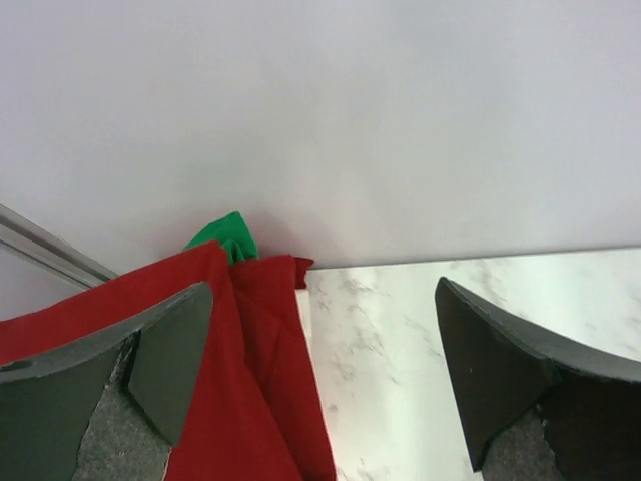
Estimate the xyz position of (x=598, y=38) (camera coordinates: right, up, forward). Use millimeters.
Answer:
(165, 123, 235)

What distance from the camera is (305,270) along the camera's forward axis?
519mm

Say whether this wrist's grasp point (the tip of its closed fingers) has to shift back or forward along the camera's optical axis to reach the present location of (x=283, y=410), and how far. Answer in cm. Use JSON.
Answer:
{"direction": "forward", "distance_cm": 12.2}

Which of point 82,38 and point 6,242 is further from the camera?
point 6,242

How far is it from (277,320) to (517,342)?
0.24 m

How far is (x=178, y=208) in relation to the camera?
0.42 meters

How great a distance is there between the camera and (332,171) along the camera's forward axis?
356mm

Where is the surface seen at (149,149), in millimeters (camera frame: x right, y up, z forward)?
(-150, 78, 331)

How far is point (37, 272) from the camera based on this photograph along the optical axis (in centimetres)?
46.6

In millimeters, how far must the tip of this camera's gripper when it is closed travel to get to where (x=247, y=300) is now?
168

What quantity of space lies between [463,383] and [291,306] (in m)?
0.21

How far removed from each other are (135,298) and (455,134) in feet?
0.92

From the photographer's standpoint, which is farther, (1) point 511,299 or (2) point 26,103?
(1) point 511,299

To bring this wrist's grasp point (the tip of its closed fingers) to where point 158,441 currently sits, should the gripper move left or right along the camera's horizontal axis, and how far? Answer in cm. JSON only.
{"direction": "left", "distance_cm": 4.2}

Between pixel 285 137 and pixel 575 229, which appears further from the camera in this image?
pixel 575 229

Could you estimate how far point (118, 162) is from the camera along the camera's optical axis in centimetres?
34.7

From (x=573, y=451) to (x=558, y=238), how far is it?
0.46 metres

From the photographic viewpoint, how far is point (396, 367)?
453 millimetres

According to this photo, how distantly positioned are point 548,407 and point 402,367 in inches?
15.65

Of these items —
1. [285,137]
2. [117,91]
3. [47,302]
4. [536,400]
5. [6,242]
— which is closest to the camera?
[536,400]

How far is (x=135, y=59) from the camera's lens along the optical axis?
0.820 feet

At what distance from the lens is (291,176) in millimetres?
363

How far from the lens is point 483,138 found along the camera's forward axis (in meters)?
0.31

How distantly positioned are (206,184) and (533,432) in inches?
13.75

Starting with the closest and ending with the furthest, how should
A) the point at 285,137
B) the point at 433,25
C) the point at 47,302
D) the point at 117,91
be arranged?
the point at 433,25, the point at 117,91, the point at 285,137, the point at 47,302

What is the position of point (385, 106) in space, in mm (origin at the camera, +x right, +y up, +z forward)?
(43, 98, 285)

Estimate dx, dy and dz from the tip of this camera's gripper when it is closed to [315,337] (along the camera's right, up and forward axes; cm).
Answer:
(-1.1, -9.9, 33.5)
